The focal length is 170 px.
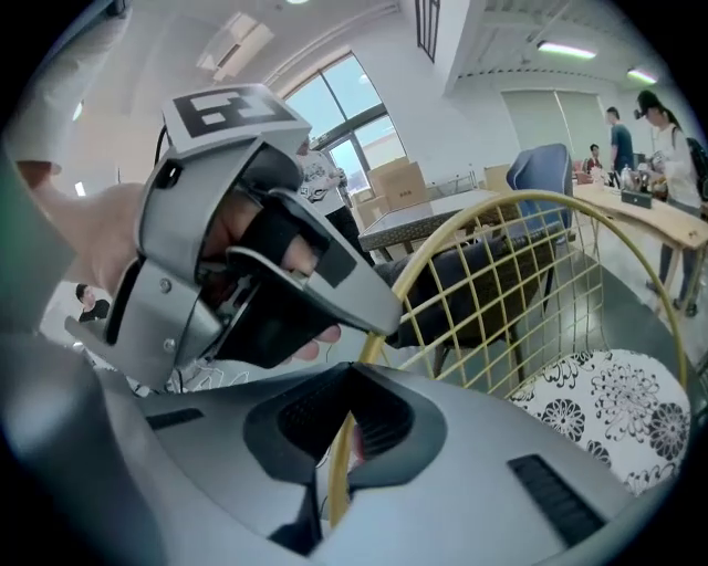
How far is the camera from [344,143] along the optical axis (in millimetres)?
3018

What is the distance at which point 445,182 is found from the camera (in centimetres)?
270.9

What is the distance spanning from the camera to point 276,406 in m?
0.04

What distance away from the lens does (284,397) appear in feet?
0.16

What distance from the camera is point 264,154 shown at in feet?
0.23

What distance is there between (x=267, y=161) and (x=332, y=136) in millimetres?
4288

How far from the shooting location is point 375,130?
267.8 centimetres

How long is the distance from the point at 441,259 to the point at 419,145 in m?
3.64

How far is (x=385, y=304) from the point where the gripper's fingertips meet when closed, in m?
0.05

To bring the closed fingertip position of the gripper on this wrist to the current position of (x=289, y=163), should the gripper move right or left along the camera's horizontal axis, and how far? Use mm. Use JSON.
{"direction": "left", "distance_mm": 25}

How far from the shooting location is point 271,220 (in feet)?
0.28

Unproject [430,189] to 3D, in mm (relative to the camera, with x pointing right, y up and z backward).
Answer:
(1504, 1789, -2825)

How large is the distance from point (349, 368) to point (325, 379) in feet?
0.06

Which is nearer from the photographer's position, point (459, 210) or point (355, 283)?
point (355, 283)

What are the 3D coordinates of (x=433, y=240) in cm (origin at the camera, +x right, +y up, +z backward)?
(7.1, 3.7, -13.7)

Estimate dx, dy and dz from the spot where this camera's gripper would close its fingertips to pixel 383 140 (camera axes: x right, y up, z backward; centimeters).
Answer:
(61.5, 287.0, -262.6)

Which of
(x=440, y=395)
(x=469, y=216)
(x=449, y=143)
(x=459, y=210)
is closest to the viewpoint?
(x=440, y=395)

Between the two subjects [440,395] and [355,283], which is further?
[355,283]

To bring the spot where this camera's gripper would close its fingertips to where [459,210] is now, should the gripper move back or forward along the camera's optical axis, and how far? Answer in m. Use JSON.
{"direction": "forward", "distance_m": 0.390}

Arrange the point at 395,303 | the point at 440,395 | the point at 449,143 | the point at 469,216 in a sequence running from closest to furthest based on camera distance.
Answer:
the point at 440,395, the point at 395,303, the point at 469,216, the point at 449,143

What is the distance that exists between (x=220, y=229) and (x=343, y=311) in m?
0.09

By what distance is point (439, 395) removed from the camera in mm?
48

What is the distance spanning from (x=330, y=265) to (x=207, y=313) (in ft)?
0.22

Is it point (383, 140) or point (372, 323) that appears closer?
point (372, 323)

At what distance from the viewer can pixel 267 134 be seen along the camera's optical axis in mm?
63

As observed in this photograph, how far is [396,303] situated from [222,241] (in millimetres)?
119

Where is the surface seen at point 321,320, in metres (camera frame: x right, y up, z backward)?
(-0.022, -0.026, -0.113)
